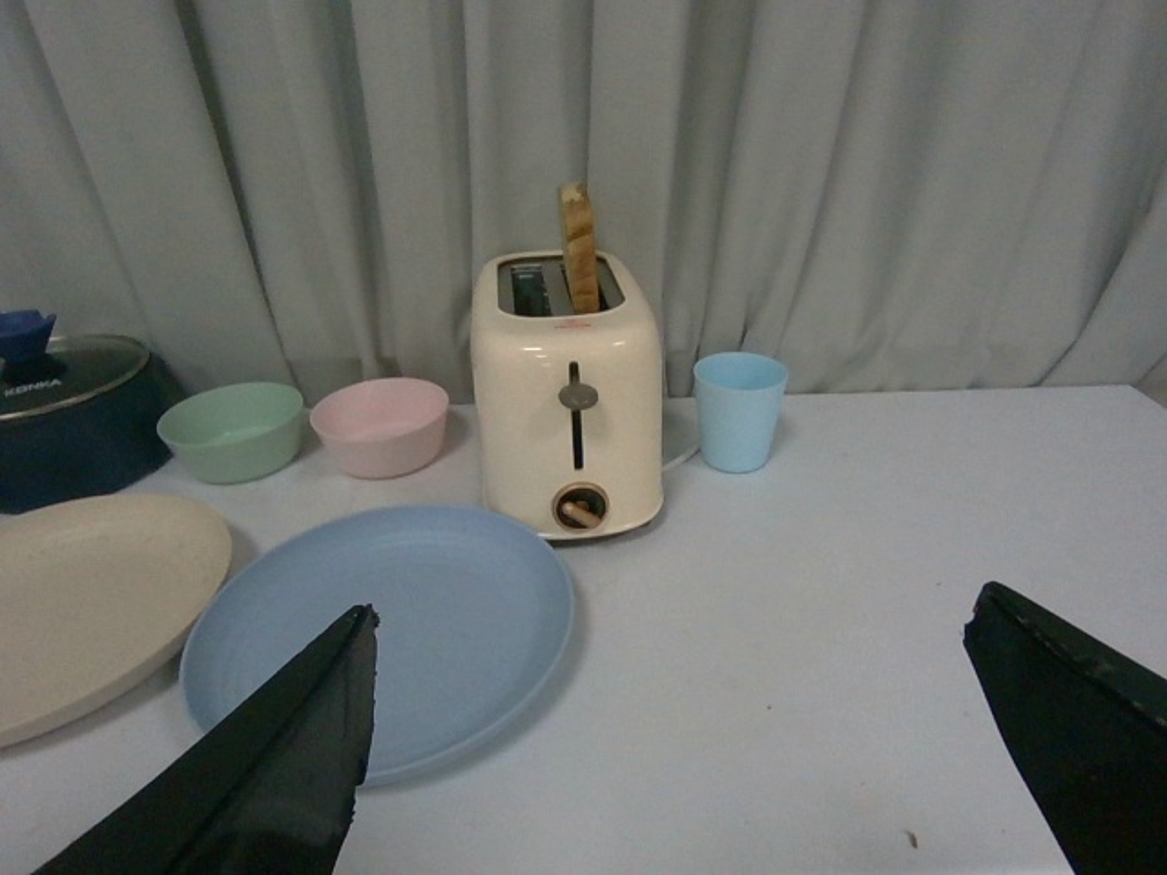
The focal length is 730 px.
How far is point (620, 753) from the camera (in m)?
0.382
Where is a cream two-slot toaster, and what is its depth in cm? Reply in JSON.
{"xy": [569, 391], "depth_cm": 45.0}
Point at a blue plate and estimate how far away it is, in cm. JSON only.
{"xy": [467, 591], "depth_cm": 48.5}
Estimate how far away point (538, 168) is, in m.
0.601
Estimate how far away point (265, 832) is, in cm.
7.1
